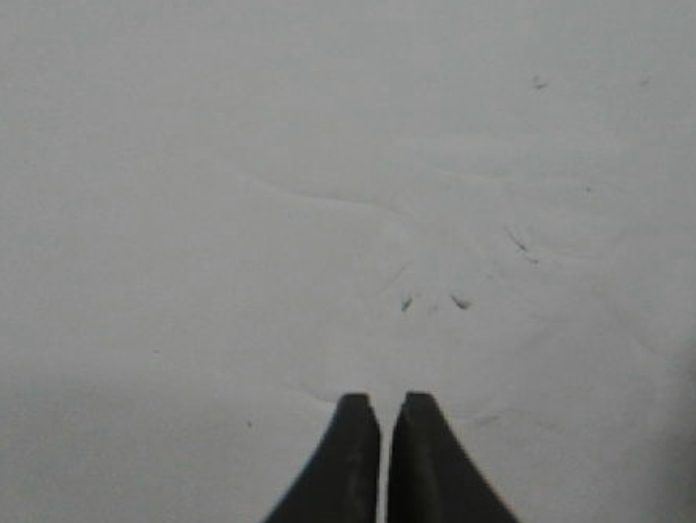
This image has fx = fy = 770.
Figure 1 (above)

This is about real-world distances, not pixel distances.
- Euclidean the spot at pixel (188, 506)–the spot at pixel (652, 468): 6.6in
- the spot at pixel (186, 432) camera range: 10.9in
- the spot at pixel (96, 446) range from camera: 11.0in
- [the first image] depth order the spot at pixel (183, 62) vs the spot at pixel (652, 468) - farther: the spot at pixel (652, 468)
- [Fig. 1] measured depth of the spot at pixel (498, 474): 11.0in
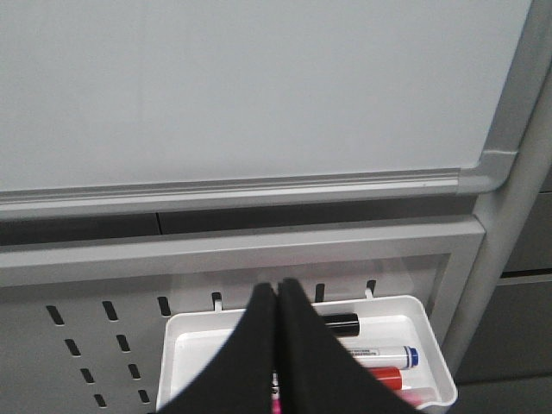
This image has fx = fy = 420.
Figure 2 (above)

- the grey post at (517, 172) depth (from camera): 11.1in
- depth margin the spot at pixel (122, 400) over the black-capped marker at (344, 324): 2.3in
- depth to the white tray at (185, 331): 14.1in
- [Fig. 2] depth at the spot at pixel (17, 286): 12.1in
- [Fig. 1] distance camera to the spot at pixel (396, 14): 8.9in
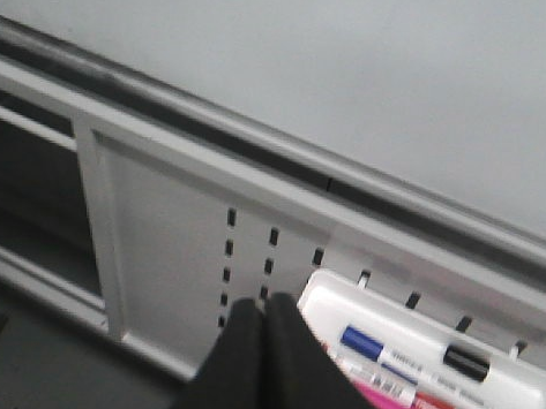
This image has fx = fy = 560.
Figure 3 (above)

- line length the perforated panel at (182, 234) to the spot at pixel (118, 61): 7.5in
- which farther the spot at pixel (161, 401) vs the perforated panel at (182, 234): the spot at pixel (161, 401)
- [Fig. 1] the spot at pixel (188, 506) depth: 11.4in
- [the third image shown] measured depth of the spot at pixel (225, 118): 15.2in
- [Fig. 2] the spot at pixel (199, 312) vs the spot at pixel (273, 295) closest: the spot at pixel (273, 295)
